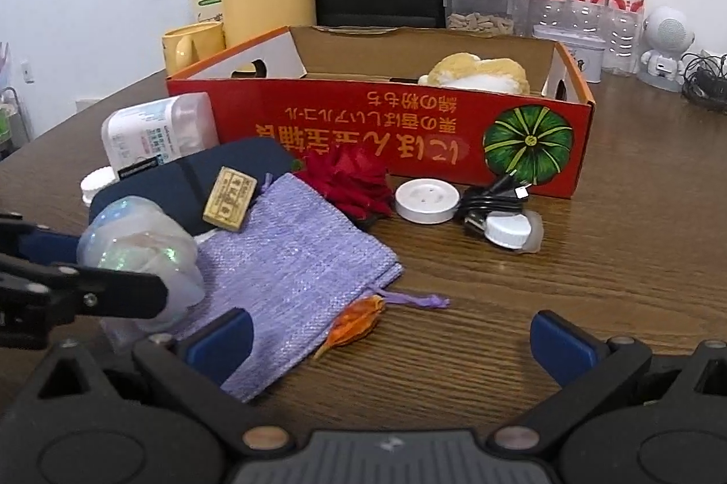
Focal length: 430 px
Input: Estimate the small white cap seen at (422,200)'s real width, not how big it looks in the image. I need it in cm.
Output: 4 centimetres
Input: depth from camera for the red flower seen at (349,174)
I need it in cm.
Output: 25 centimetres
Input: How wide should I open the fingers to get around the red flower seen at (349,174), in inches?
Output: 2 inches
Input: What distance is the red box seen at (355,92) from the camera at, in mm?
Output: 276 millimetres
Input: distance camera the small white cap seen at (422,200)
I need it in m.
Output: 0.27 metres
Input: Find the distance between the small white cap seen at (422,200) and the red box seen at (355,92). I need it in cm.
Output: 8 centimetres
